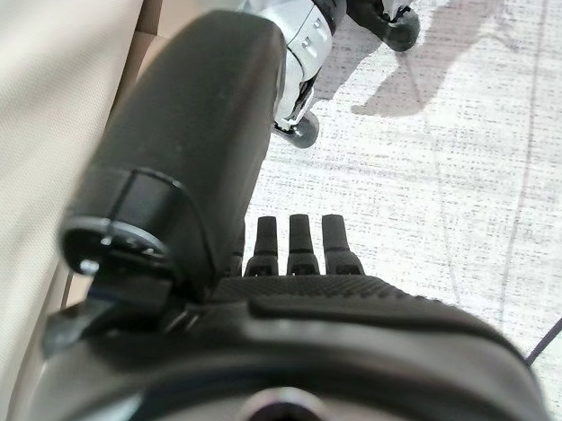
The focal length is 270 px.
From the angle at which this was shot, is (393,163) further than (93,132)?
Yes

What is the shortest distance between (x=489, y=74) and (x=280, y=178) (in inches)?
16.94

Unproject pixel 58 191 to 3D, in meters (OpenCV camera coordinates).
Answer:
(-0.269, -0.023, 0.308)

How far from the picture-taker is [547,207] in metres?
0.524

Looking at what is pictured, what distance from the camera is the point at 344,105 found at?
1.842 feet

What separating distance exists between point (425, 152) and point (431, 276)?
0.783 ft

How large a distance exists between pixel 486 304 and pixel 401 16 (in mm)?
546

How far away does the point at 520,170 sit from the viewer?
52.9cm

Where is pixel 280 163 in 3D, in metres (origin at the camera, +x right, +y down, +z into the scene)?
(-0.003, -0.101, 0.580)

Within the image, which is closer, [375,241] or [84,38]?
[84,38]

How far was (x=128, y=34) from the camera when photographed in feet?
1.103

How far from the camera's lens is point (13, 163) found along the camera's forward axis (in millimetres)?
261

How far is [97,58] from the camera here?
0.305 meters

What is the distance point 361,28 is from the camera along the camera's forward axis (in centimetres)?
56.3

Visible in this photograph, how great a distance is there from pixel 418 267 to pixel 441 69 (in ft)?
1.249

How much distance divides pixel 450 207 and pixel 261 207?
0.364 m

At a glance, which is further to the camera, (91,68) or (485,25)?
(485,25)

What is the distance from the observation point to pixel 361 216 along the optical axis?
0.562 m

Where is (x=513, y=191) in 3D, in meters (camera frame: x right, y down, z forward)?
(0.421, -0.034, 0.530)

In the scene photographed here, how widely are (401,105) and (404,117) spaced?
0.077 ft

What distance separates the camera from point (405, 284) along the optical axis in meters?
0.553
